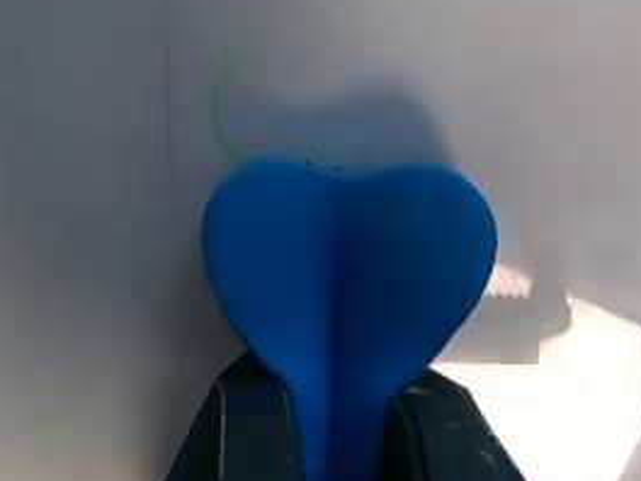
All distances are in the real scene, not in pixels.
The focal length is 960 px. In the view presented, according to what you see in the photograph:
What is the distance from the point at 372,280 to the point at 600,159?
0.035 m

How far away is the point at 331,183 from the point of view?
109 millimetres

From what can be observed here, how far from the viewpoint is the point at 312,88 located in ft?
0.383

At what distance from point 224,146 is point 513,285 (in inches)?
1.65

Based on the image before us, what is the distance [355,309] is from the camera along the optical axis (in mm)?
108

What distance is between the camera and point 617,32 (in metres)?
0.117

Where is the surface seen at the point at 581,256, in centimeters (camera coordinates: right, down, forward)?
(3.3, 0.2, 12.6)

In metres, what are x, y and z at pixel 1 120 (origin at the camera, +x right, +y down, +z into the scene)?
(-0.039, -0.015, 0.115)

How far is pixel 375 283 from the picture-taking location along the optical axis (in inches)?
4.25

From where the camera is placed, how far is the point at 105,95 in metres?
0.116

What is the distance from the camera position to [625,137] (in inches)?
4.75

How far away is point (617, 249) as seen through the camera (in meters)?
0.125

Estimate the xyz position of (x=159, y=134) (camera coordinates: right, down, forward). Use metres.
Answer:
(-0.020, -0.013, 0.117)

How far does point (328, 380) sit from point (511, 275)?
0.106 feet

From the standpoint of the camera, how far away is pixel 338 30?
115 mm

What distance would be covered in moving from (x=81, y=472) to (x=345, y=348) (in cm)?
4.6

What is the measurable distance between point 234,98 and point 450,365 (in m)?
0.046

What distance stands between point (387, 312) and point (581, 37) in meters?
0.040
